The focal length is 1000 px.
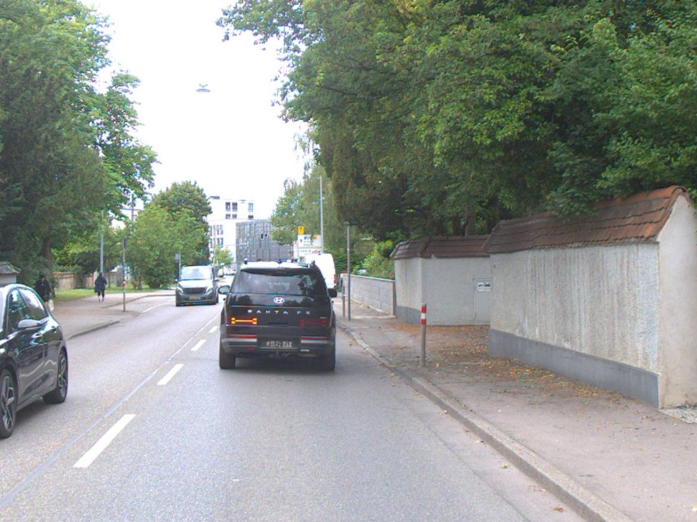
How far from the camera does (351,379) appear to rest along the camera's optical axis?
15.0 m

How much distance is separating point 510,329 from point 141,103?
4723 cm

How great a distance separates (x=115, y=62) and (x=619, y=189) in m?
52.1

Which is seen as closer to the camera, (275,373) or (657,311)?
(657,311)

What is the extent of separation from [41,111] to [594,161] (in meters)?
18.2

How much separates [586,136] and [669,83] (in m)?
2.05

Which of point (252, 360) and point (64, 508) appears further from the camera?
point (252, 360)

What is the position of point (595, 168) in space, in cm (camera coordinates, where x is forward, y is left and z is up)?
(1221, -296, 106)

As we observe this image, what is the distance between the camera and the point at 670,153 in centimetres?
1098

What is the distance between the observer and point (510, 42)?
12.1 meters

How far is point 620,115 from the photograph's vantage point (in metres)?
10.9

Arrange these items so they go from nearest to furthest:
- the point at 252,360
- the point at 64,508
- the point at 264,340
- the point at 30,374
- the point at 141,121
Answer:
the point at 64,508
the point at 30,374
the point at 264,340
the point at 252,360
the point at 141,121

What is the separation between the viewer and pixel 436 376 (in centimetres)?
1423

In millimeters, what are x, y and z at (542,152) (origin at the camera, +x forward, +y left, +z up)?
(13175, -2517, 1343)

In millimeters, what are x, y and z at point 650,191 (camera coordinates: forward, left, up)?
(11142, -3290, 727)

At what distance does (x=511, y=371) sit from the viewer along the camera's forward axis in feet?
48.0

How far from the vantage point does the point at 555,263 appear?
1434cm

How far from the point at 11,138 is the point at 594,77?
19613mm

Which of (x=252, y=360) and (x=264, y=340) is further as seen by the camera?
(x=252, y=360)

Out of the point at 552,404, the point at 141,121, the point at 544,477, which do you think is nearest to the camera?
the point at 544,477

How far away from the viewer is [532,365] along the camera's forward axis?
15318 mm

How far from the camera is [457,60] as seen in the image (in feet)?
40.4

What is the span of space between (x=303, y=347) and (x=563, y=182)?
4456 millimetres
